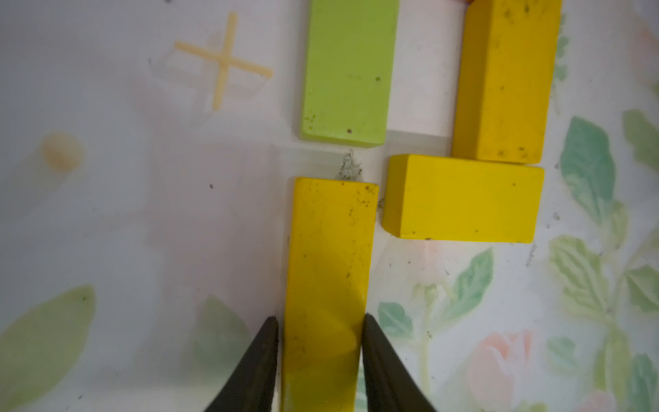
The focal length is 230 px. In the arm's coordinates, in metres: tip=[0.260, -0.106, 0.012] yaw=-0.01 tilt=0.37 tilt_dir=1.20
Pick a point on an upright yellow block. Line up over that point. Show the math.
Upright yellow block: at (503, 78)
Going straight down, the gripper lands at: (322, 330)
Gap right in the image ~ 0.067 m
Gap up in the image ~ 0.094 m
Image right, in the arm's axes = (cos(yaw), sin(yaw)) = (cos(-0.01), sin(-0.01)) = (1.000, -0.010)
Image up, in the arm's axes = (-sin(yaw), cos(yaw)) = (0.010, 1.000)
Move = gap right * image right + gap up * image up = 0.067 * (1.000, -0.010) + 0.094 * (0.010, 1.000) = (0.068, 0.093) m
Goal = tip + move = (0.260, -0.106) + (0.068, 0.093) = (0.328, -0.013) m
Distance to move = sqrt(0.068**2 + 0.093**2) = 0.115 m
Lined up already (within 0.02 m)? 0.115 >= 0.02, so no
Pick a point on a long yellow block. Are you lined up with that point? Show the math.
Long yellow block: at (330, 271)
Going straight down, the gripper lands at: (322, 330)
Gap right in the image ~ 0.001 m
Gap up in the image ~ 0.028 m
Image right, in the arm's axes = (cos(yaw), sin(yaw)) = (cos(-0.01), sin(-0.01)) = (1.000, -0.010)
Image up, in the arm's axes = (-sin(yaw), cos(yaw)) = (0.010, 1.000)
Move = gap right * image right + gap up * image up = 0.001 * (1.000, -0.010) + 0.028 * (0.010, 1.000) = (0.001, 0.028) m
Goal = tip + move = (0.260, -0.106) + (0.001, 0.028) = (0.261, -0.078) m
Distance to move = sqrt(0.001**2 + 0.028**2) = 0.028 m
Lined up (within 0.02 m)? 0.028 >= 0.02, so no
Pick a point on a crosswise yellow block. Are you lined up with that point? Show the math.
Crosswise yellow block: at (464, 199)
Going straight down, the gripper lands at: (322, 330)
Gap right in the image ~ 0.053 m
Gap up in the image ~ 0.051 m
Image right, in the arm's axes = (cos(yaw), sin(yaw)) = (cos(-0.01), sin(-0.01)) = (1.000, -0.010)
Image up, in the arm's axes = (-sin(yaw), cos(yaw)) = (0.010, 1.000)
Move = gap right * image right + gap up * image up = 0.053 * (1.000, -0.010) + 0.051 * (0.010, 1.000) = (0.054, 0.050) m
Goal = tip + move = (0.260, -0.106) + (0.054, 0.050) = (0.314, -0.056) m
Distance to move = sqrt(0.054**2 + 0.050**2) = 0.074 m
Lined up (within 0.02 m)? 0.074 >= 0.02, so no
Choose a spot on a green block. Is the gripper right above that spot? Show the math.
Green block: at (347, 71)
Going straight down, the gripper lands at: (322, 330)
Gap right in the image ~ 0.007 m
Gap up in the image ~ 0.092 m
Image right, in the arm's axes = (cos(yaw), sin(yaw)) = (cos(-0.01), sin(-0.01)) = (1.000, -0.010)
Image up, in the arm's axes = (-sin(yaw), cos(yaw)) = (0.010, 1.000)
Move = gap right * image right + gap up * image up = 0.007 * (1.000, -0.010) + 0.092 * (0.010, 1.000) = (0.008, 0.092) m
Goal = tip + move = (0.260, -0.106) + (0.008, 0.092) = (0.268, -0.014) m
Distance to move = sqrt(0.008**2 + 0.092**2) = 0.092 m
Lined up (within 0.02 m)? 0.092 >= 0.02, so no
